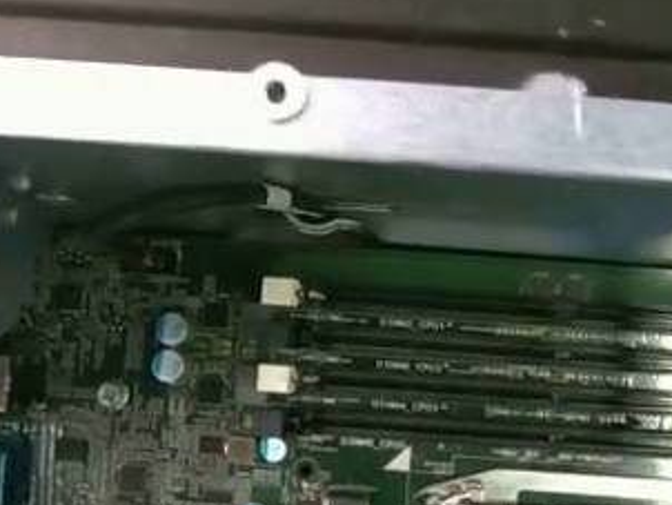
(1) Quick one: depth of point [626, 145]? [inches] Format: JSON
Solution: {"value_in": 2.9}
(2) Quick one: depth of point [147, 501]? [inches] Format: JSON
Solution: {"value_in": 8.5}
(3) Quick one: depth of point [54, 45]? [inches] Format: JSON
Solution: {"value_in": 2.9}
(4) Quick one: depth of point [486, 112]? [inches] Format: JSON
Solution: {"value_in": 2.9}
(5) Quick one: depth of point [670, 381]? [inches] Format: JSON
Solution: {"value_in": 8.5}
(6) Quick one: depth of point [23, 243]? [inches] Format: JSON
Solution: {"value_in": 6.6}
